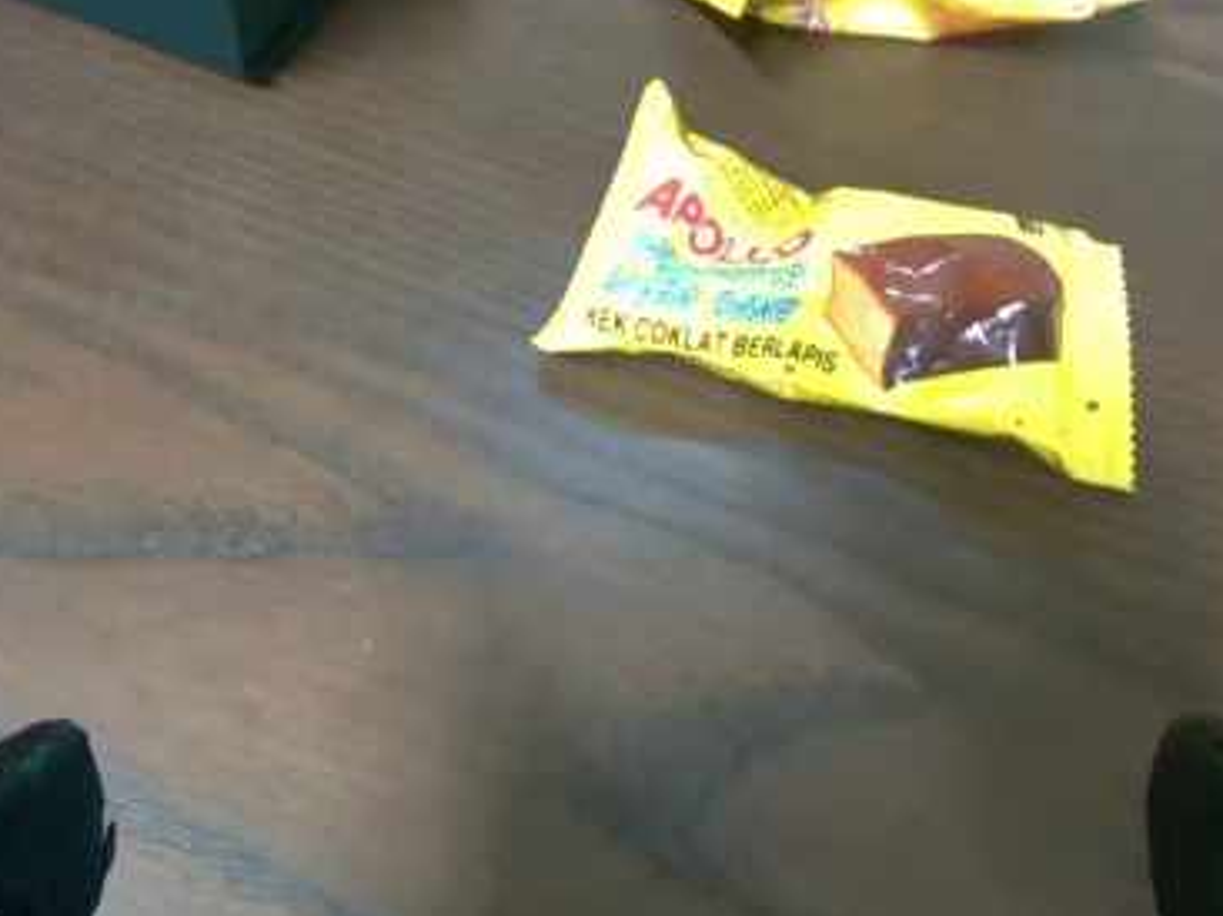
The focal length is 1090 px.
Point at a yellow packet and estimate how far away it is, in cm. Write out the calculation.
Location: (910, 309)
Edges: (600, 215), (1126, 343)
Span in the image = sqrt((1126 - 600)^2 + (343 - 215)^2) = 541 px
Actual span: about 10.2 cm
Distance = focal length * actual span / span in the image = 1090 * 10.2 / 541 = 20.6 cm
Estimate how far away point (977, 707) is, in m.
0.19
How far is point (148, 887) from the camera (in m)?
0.16
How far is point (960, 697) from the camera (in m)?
0.19
